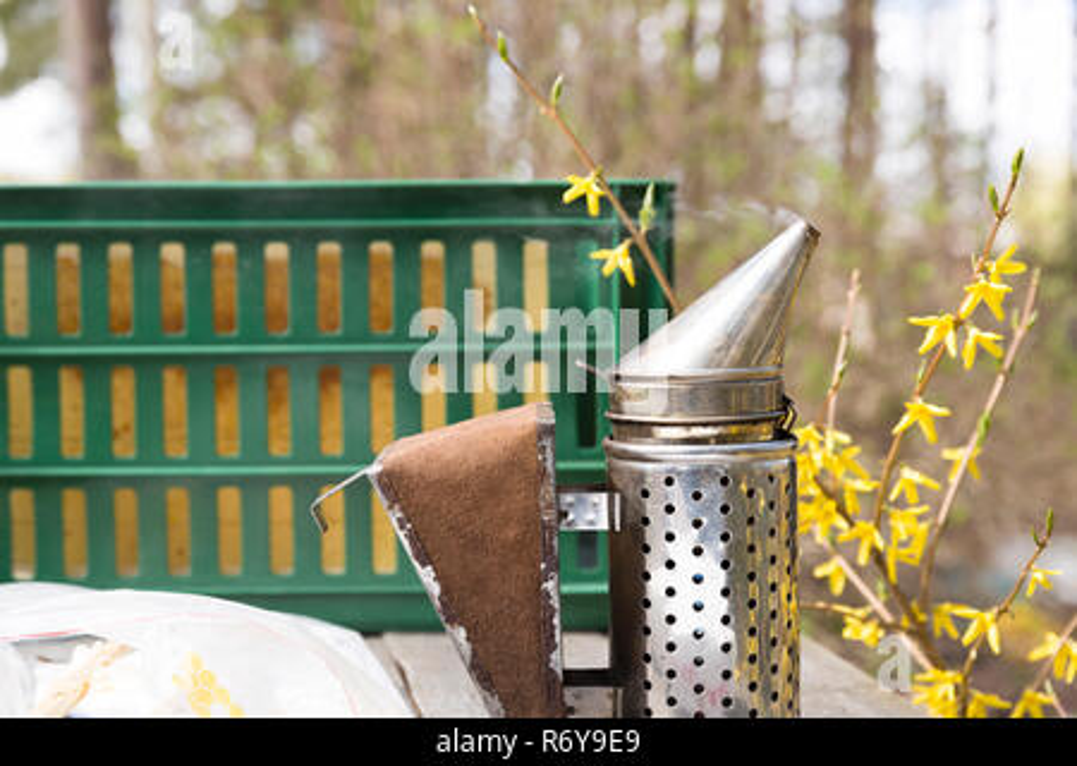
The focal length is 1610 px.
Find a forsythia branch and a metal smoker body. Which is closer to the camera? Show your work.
Forsythia branch: at (975, 436), depth ≈ 101.5 cm
Metal smoker body: at (647, 508), depth ≈ 83.9 cm
Comparison: 83.9 < 101.5
Closer to the camera: metal smoker body
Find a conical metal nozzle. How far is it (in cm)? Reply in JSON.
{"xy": [731, 317], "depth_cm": 84.6}
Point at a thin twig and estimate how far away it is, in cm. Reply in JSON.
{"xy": [939, 355], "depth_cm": 96.2}
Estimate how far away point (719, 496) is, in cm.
83.3
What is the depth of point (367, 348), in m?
1.12
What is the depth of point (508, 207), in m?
1.12
